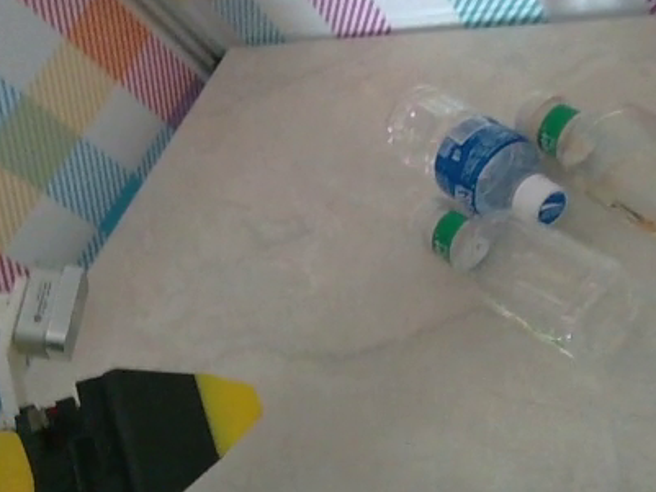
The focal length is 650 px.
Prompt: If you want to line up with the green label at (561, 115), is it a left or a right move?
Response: right

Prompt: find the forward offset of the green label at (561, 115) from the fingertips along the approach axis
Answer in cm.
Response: 35.1 cm

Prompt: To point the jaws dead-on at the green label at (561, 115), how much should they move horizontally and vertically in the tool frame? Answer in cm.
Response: right by 14.8 cm and down by 5.5 cm

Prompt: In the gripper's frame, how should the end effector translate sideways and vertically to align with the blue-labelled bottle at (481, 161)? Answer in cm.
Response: right by 9.4 cm and down by 8.3 cm

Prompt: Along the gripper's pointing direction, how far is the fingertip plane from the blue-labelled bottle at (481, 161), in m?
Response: 0.339 m

